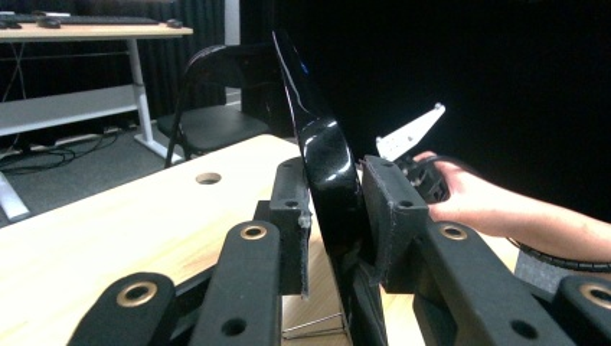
more distant of the spot at (15, 165) / the spot at (216, 25) - The spot at (216, 25)
the spot at (61, 137) depth (from camera) - 187 centimeters
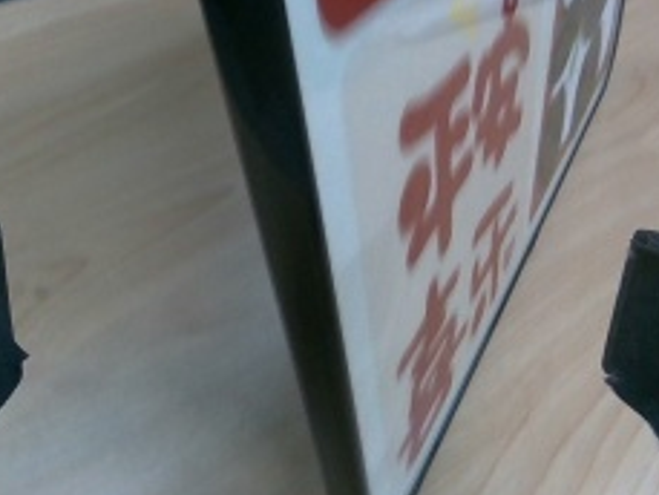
more distant of the spot at (404, 450) / the spot at (58, 136) - The spot at (58, 136)
the spot at (338, 139) depth (from camera) - 10 centimeters
